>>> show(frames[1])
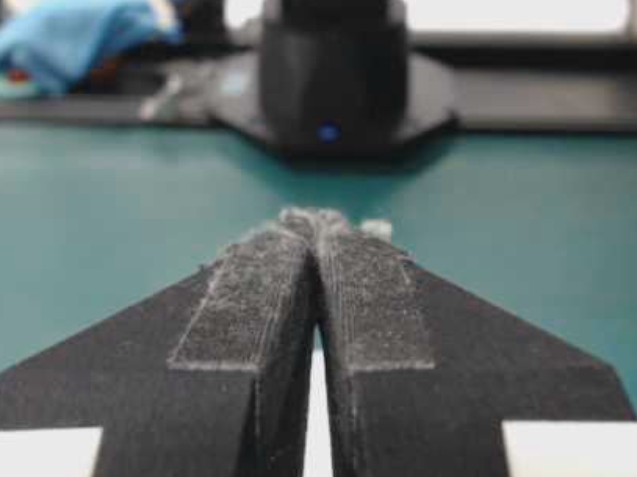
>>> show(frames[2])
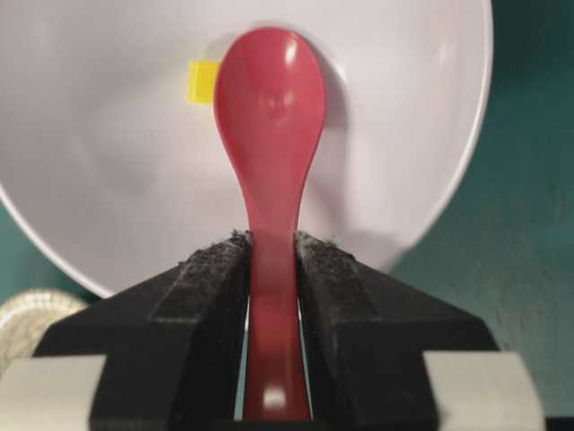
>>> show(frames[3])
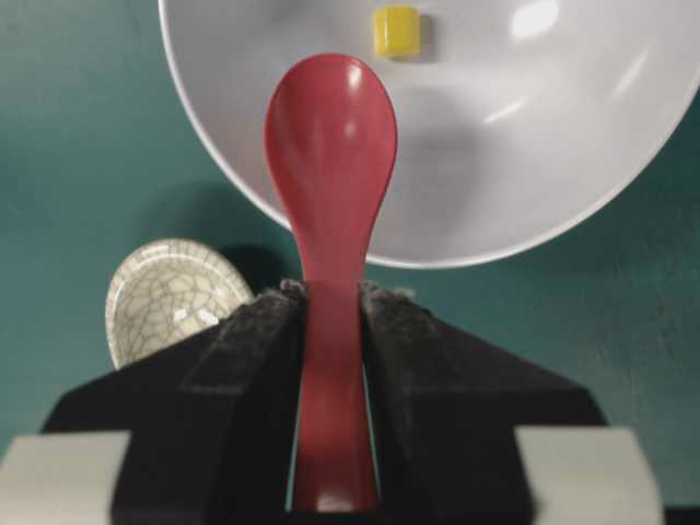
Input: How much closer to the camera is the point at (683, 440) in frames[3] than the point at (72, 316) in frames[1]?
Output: 31.5 cm
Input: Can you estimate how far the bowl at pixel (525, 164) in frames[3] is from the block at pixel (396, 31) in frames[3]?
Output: ~6.6 cm
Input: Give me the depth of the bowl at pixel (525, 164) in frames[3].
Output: ~23.8 cm
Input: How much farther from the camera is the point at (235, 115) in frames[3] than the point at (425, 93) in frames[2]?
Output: 4.7 cm
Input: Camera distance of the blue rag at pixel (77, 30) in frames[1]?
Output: ~83.4 cm
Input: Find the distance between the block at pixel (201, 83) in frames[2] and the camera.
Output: ~21.8 cm
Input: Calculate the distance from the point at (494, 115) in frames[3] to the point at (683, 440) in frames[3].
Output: ~15.1 cm
